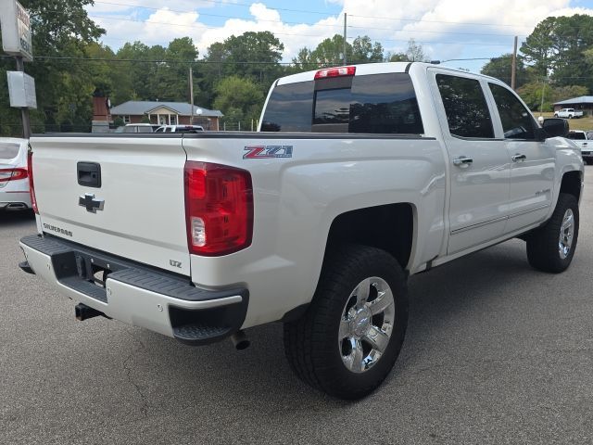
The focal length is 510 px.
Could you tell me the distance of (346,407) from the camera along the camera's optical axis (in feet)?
9.59

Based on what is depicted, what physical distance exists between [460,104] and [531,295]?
2.10 meters

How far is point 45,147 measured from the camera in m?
3.19

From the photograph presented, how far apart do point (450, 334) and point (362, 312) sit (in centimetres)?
136

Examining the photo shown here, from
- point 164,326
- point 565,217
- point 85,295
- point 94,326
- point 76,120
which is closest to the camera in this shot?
point 164,326

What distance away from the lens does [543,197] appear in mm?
4977

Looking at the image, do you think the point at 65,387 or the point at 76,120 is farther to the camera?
the point at 76,120

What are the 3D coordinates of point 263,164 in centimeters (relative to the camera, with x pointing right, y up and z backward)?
(-15, 27, -233)

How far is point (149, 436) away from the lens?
2650mm

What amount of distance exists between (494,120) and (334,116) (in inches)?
53.8

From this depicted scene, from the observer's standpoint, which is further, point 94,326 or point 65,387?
point 94,326

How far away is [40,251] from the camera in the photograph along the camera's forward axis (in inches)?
120

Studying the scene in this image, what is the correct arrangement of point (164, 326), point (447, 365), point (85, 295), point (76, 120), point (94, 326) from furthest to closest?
1. point (76, 120)
2. point (94, 326)
3. point (447, 365)
4. point (85, 295)
5. point (164, 326)

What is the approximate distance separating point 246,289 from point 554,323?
3.01 metres

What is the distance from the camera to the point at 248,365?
3.47m

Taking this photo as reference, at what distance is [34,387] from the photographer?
3131 millimetres

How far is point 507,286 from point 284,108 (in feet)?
9.43

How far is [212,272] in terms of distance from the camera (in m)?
2.26

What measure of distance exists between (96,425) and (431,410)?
6.07 ft

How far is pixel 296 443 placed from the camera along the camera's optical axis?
259 centimetres

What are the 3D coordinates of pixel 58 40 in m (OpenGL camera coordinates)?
(-14.28, 10.94, -30.48)

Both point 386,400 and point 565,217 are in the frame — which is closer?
point 386,400

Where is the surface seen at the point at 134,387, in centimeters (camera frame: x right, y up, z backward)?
(-101, -103, -317)
